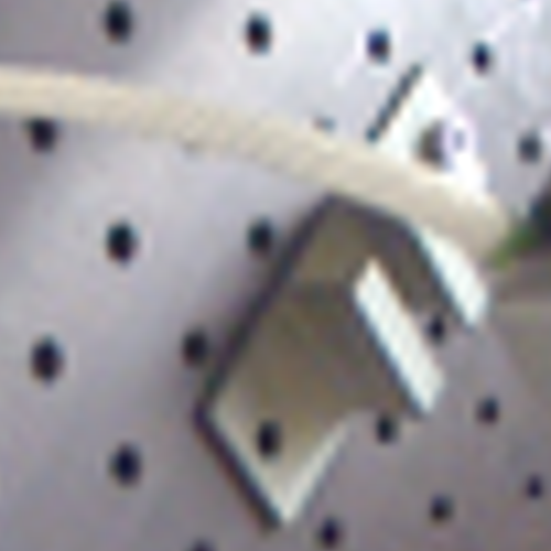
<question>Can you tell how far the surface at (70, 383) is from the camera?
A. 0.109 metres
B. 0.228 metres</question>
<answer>B</answer>
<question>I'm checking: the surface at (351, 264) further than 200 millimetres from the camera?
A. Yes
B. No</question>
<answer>A</answer>
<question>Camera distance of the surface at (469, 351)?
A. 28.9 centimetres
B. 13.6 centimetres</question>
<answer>A</answer>
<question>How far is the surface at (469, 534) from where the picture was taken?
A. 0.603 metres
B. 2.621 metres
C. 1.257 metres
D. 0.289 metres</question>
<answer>D</answer>
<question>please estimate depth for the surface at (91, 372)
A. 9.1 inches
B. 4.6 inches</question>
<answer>A</answer>
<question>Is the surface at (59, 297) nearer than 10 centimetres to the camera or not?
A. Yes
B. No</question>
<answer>B</answer>
